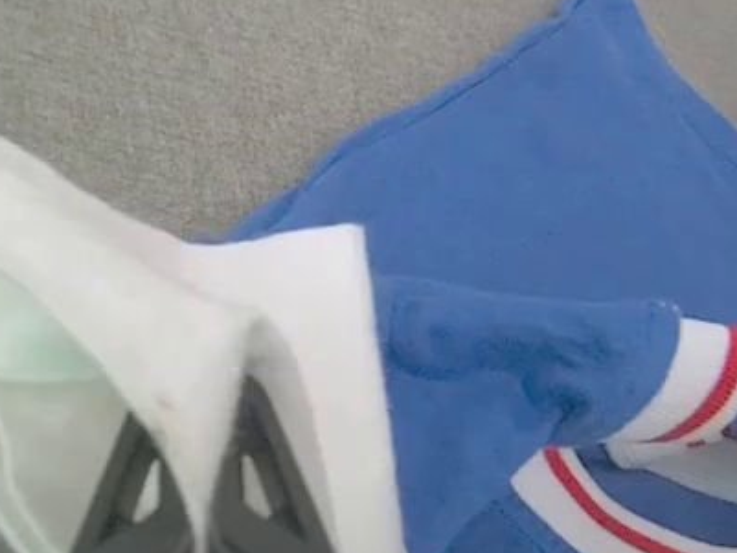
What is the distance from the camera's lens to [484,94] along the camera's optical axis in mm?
297

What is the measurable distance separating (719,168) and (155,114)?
238mm

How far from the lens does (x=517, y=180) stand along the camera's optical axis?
0.955ft

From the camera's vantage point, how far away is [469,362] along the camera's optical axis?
0.674 feet

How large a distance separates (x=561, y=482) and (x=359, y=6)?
153mm

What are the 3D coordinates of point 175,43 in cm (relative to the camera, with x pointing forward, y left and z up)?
(23.1, 5.0, 6.1)

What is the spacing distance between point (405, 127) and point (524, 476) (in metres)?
0.102

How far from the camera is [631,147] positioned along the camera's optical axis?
1.104 ft

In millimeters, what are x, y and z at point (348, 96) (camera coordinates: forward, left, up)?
(262, 6, 52)

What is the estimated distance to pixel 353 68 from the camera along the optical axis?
26.9 cm

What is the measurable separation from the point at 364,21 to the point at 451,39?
0.037 meters

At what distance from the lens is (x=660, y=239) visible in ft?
1.062

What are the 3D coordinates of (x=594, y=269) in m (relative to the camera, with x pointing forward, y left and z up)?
(0.294, -0.069, 0.002)

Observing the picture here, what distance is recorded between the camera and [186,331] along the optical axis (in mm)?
92

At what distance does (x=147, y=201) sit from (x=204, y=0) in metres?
0.069

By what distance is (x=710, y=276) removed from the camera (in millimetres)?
332

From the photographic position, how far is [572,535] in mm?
232
